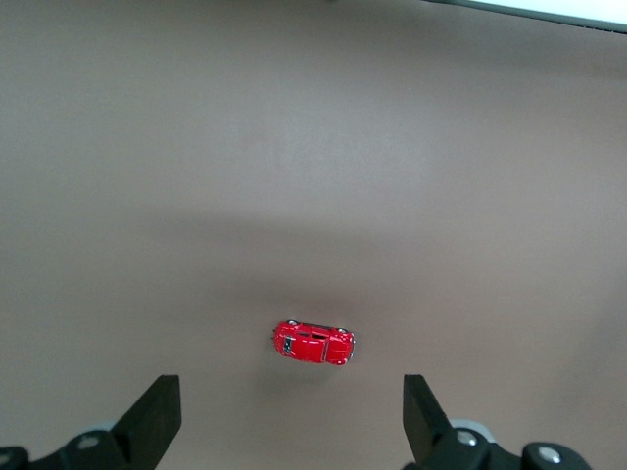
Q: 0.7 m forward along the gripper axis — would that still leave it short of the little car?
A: No.
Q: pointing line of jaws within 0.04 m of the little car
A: No.
